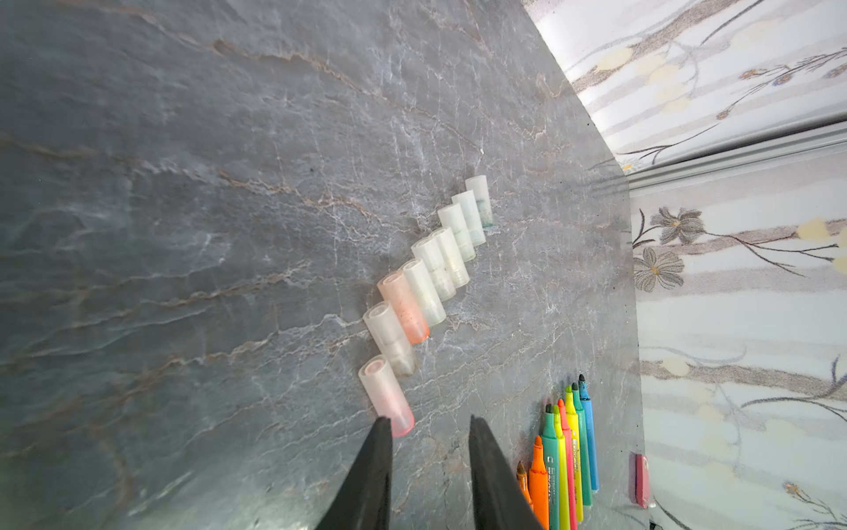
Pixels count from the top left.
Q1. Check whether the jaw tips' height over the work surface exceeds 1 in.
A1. Yes.

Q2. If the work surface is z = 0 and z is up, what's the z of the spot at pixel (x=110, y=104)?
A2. 0.0 in.

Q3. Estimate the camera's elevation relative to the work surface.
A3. 5.1 in.

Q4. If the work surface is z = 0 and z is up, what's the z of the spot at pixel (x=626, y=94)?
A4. 1.7 in.

